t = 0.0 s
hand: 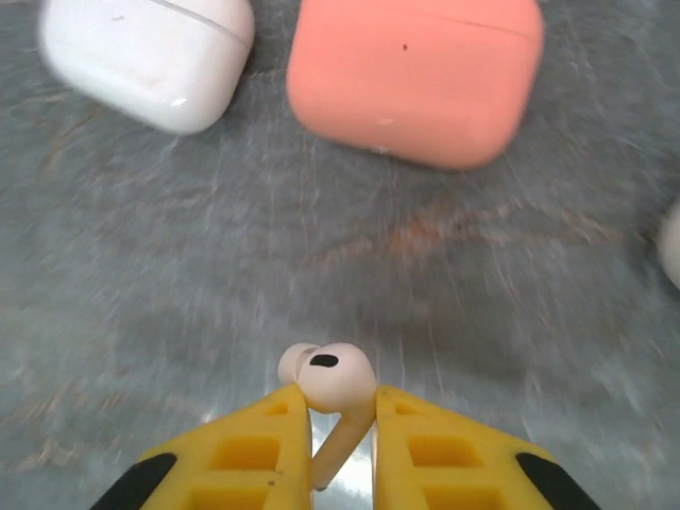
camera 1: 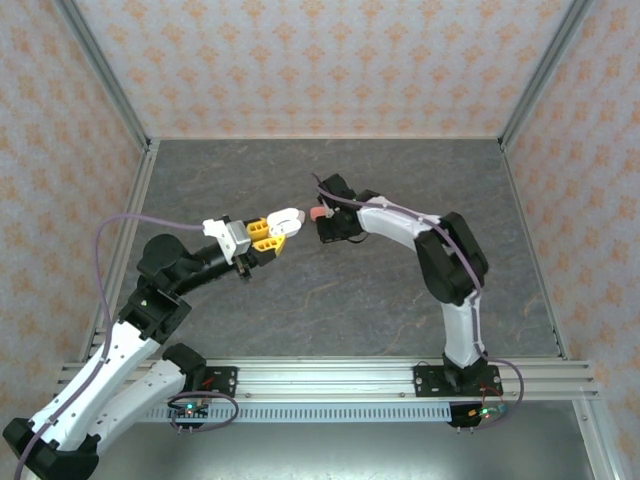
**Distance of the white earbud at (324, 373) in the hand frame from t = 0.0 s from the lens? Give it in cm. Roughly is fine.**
Approx. 8 cm

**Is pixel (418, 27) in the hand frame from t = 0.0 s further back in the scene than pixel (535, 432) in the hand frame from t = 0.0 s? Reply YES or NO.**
NO

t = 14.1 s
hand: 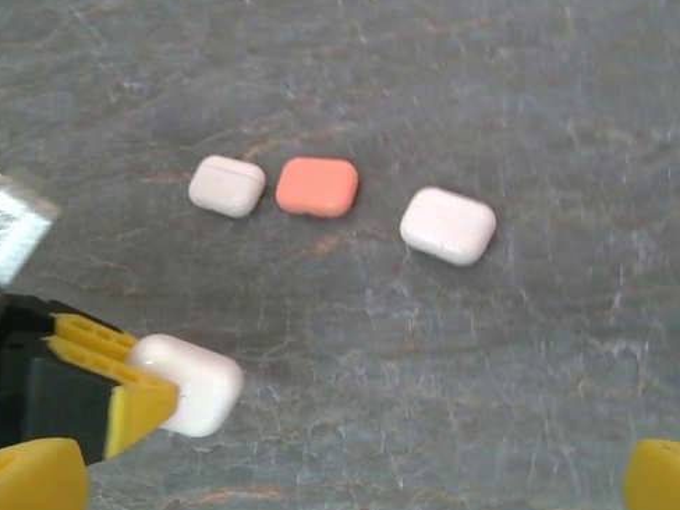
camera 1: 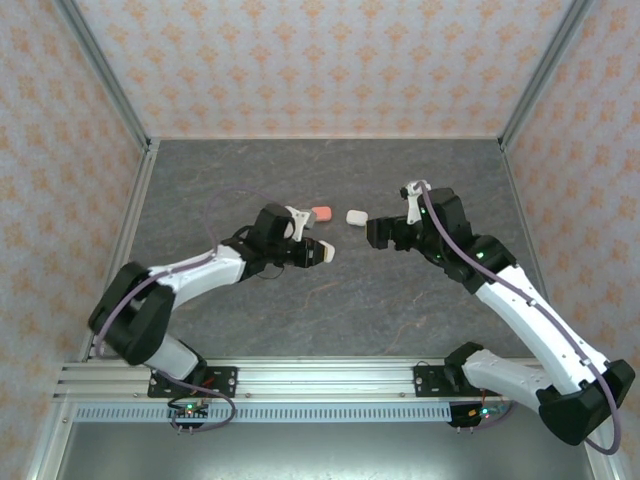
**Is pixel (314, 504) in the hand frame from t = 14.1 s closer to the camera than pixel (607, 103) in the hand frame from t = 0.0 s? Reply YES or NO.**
NO

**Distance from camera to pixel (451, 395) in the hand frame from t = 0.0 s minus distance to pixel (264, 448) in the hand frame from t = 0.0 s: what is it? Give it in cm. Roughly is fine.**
Approx. 5 cm

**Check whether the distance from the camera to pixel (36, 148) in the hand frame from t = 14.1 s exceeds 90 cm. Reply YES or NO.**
NO

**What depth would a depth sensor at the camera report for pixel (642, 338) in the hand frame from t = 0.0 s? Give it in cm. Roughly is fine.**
Approx. 11 cm

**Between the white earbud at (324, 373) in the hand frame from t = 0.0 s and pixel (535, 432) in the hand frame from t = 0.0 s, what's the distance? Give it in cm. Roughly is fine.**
Approx. 7 cm

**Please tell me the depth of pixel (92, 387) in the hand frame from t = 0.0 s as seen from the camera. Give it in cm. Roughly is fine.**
Approx. 14 cm

